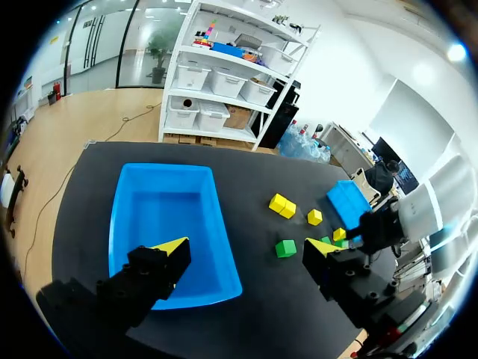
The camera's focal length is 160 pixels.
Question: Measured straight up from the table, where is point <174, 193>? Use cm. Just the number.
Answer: 0.0

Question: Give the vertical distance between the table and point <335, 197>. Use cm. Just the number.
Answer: 3.0

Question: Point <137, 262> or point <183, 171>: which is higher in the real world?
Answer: point <137, 262>

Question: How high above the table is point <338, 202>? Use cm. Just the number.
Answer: 3.0

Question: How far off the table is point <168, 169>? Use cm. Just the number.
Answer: 6.8

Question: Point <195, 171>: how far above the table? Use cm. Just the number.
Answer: 6.8

